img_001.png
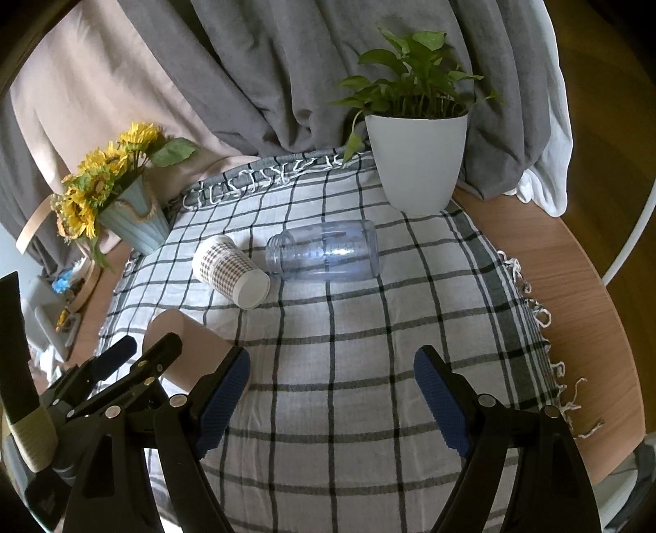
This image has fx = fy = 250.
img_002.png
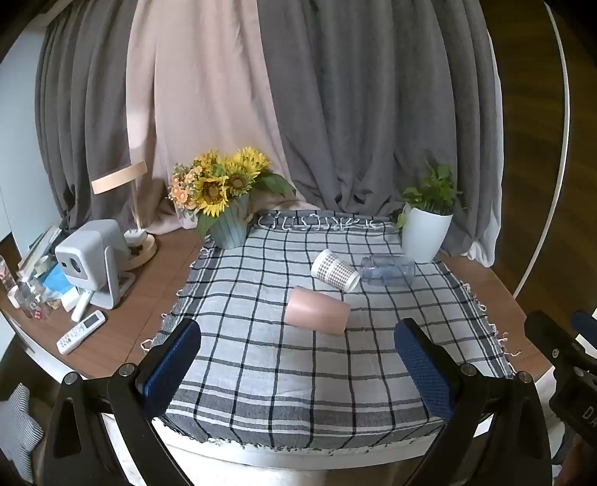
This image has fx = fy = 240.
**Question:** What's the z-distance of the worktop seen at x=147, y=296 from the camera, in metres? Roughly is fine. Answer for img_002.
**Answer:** Depth: 0.48 m.

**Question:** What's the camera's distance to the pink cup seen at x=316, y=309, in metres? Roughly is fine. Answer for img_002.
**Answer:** It's 0.39 m away.

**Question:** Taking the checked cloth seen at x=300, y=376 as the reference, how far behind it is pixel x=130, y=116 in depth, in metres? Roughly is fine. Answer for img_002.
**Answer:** 0.20 m behind.

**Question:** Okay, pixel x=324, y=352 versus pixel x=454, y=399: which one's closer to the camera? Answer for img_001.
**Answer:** Should be pixel x=454, y=399.

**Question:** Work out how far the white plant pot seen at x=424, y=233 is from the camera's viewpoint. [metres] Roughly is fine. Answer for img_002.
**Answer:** It's 0.55 m away.

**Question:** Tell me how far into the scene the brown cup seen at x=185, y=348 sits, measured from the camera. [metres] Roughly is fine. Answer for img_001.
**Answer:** Roughly 0.17 m from the viewpoint.

